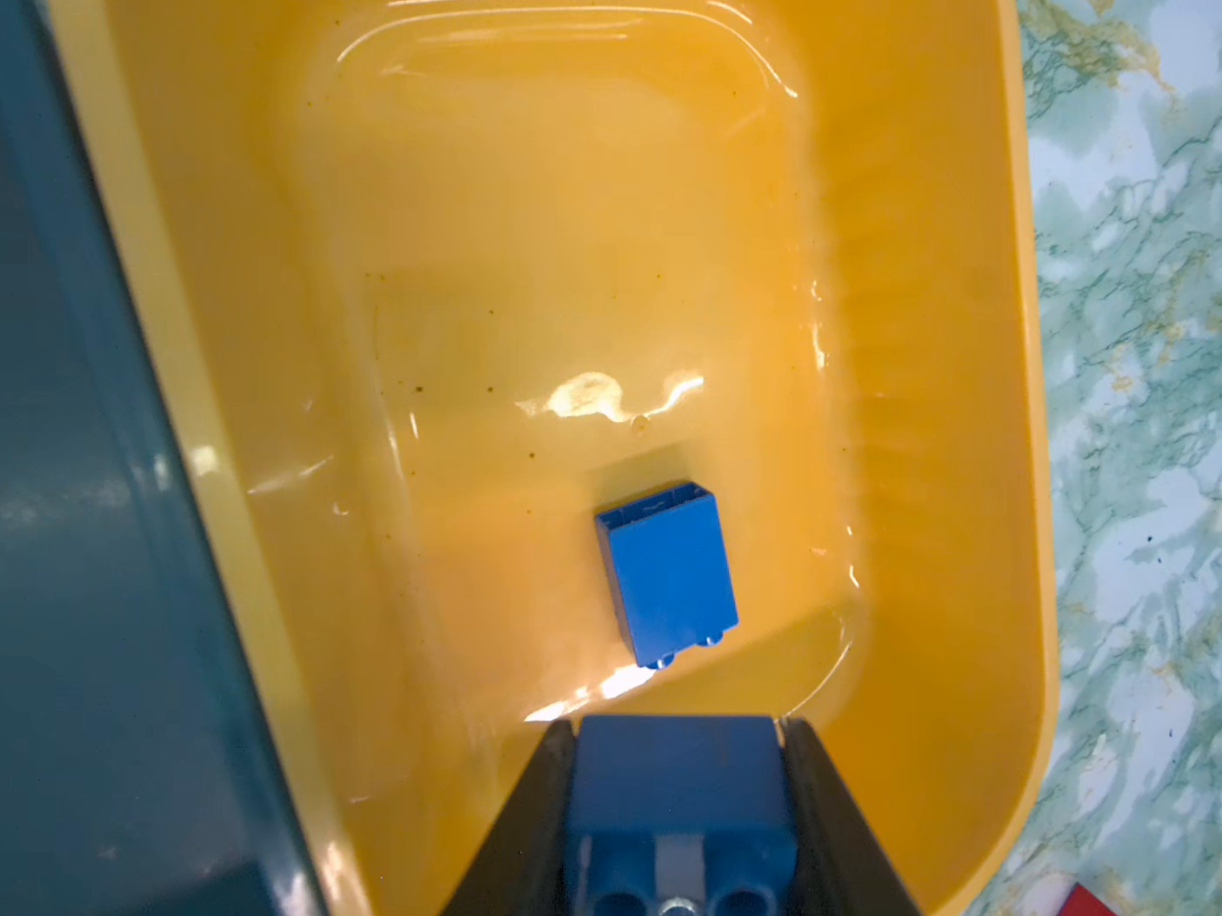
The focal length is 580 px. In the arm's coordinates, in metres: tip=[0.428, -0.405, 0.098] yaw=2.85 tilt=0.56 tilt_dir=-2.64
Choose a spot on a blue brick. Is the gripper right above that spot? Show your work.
Blue brick: at (677, 791)
Going straight down, the gripper lands at: (670, 753)
Error right in the image ~ -0.006 m
Error up in the image ~ 0.007 m (measured parallel to the ground, though from here the point appears below the landing spot)
Image right, in the arm's axes = (cos(yaw), sin(yaw)) = (cos(2.85), sin(2.85)) = (-0.958, 0.287)
Image up, in the arm's axes = (-sin(yaw), cos(yaw)) = (-0.287, -0.958)
Move = error right * image right + error up * image up = -0.006 * (-0.958, 0.287) + 0.007 * (-0.287, -0.958) = (0.004, -0.008) m
New position = tip + move = (0.428, -0.405) + (0.004, -0.008) = (0.432, -0.413) m
Length of the move = sqrt(0.004**2 + (-0.008)**2) = 0.009 m
Lined up (within 0.02 m)? 0.009 < 0.02, so yes
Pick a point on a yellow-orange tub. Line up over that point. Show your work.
Yellow-orange tub: at (980, 293)
Going straight down, the gripper lands at: (670, 753)
Error right in the image ~ 0.092 m
Error up in the image ~ 0.075 m
Image right, in the arm's axes = (cos(yaw), sin(yaw)) = (cos(2.85), sin(2.85)) = (-0.958, 0.287)
Image up, in the arm's axes = (-sin(yaw), cos(yaw)) = (-0.287, -0.958)
Move = error right * image right + error up * image up = 0.092 * (-0.958, 0.287) + 0.075 * (-0.287, -0.958) = (-0.110, -0.045) m
New position = tip + move = (0.428, -0.405) + (-0.110, -0.045) = (0.318, -0.450) m
Length of the move = sqrt((-0.110)**2 + (-0.045)**2) = 0.119 m
Lined up to begin with (within 0.02 m)? 0.119 >= 0.02, so no
